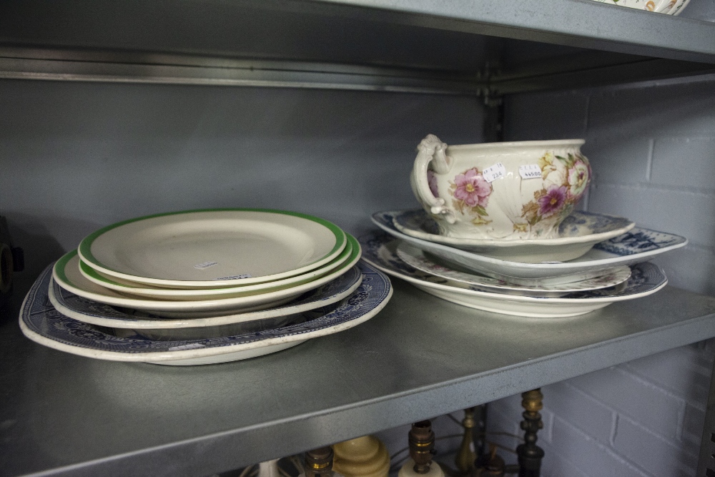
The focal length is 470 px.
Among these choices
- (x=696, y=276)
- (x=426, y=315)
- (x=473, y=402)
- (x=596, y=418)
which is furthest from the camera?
(x=596, y=418)

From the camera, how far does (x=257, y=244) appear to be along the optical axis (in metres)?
0.54

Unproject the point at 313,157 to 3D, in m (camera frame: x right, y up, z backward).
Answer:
(-0.07, 0.13, -0.76)

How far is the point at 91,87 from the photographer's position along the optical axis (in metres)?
0.62

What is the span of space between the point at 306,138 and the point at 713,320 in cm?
59

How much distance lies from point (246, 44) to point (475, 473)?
0.82m

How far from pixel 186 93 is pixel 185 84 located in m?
0.01

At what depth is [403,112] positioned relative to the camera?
815mm

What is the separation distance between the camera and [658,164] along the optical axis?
0.65 meters

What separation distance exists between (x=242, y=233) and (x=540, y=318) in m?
0.36

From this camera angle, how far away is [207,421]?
32cm

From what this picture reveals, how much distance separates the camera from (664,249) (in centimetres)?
50

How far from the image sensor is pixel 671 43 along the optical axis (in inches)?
16.7

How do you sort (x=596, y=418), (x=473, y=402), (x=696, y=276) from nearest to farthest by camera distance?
(x=473, y=402)
(x=696, y=276)
(x=596, y=418)

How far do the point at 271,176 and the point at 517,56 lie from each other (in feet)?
1.55

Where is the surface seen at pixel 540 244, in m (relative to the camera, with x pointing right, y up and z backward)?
(0.19, -0.01, -0.49)

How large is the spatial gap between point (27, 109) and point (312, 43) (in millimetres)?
384

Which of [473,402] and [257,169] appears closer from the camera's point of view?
[473,402]

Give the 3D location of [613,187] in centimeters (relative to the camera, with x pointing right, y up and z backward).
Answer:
(40, 8, -72)

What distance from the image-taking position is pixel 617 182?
0.71 meters

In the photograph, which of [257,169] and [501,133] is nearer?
[257,169]

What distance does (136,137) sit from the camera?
2.13ft

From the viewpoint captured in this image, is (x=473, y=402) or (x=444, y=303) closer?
(x=473, y=402)
